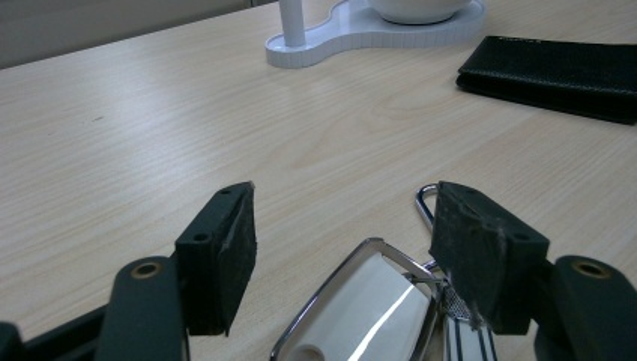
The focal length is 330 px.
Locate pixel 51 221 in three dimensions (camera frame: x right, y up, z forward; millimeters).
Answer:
(-138, -21, 168)

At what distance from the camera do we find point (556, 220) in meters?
0.150

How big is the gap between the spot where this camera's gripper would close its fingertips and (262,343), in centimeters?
5.9

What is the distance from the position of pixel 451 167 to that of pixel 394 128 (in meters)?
0.049

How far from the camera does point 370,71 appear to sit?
0.281m

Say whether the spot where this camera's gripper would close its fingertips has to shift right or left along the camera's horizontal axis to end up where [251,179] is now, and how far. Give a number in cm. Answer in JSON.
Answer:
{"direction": "left", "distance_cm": 4.7}

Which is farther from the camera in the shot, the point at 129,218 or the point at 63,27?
the point at 63,27

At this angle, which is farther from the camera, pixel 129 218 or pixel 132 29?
pixel 132 29

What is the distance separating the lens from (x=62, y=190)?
0.610ft

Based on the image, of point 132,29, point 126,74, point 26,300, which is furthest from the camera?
point 132,29

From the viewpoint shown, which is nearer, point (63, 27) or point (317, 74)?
point (317, 74)

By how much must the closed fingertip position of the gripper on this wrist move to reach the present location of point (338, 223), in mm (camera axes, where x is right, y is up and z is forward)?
(0, -13, 43)

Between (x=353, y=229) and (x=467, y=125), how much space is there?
11.5 centimetres

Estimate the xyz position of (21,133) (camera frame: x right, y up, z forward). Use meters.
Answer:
(-0.217, 0.035, 0.237)

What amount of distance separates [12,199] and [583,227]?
0.294m

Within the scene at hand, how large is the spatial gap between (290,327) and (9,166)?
21.9 cm

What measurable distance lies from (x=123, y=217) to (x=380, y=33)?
26.9 centimetres

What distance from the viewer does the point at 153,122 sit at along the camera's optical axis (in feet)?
0.777

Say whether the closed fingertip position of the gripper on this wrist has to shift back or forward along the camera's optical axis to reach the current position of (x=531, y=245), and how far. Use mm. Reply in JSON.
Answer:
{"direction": "back", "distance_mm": 48}

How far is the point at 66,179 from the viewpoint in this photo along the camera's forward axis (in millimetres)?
193

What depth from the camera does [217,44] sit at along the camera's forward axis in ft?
1.149

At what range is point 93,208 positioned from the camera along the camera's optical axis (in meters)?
0.173

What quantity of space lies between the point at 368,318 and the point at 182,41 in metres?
0.367

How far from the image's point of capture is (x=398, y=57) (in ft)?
0.982

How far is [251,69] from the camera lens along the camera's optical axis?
297mm

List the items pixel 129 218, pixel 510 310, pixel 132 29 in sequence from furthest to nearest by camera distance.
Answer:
pixel 132 29 → pixel 129 218 → pixel 510 310

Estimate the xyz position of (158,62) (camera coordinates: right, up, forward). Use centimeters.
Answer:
(-16.0, 11.8, 32.3)
